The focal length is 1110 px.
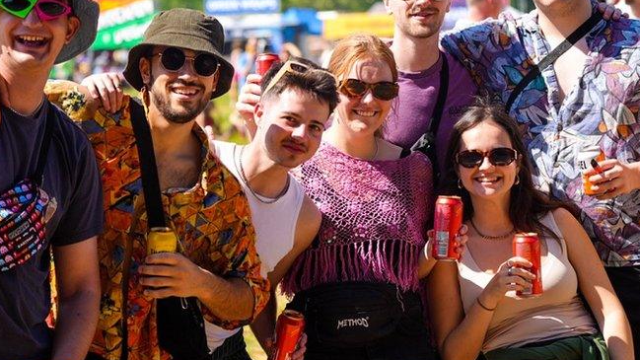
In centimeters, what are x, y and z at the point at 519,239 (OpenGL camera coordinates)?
(74, -22, -413)

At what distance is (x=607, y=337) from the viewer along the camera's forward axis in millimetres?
4369

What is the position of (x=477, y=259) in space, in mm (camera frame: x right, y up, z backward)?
(643, -326, -4522)

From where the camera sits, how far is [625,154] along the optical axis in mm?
4559

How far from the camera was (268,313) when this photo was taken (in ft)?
15.1

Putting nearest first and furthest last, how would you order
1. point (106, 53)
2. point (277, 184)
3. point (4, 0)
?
1. point (4, 0)
2. point (277, 184)
3. point (106, 53)

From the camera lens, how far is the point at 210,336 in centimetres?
422

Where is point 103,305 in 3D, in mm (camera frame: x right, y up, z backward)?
(-757, -437, -3926)

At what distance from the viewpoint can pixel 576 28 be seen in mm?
4704

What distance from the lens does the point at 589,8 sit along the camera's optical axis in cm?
473

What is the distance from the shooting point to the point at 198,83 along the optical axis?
13.2ft

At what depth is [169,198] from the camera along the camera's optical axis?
3.95 meters

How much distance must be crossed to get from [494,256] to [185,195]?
1329 mm

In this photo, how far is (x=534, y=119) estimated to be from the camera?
4.71 m

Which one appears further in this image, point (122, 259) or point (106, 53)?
point (106, 53)

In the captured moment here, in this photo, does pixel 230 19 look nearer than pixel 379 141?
No

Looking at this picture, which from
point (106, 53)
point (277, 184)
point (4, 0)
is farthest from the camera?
point (106, 53)

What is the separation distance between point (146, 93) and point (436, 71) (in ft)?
4.53

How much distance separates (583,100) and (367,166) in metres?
0.95

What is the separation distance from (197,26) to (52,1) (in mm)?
644

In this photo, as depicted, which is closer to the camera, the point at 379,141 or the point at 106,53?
the point at 379,141

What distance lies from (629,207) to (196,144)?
71.2 inches

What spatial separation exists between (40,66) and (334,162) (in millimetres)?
1423
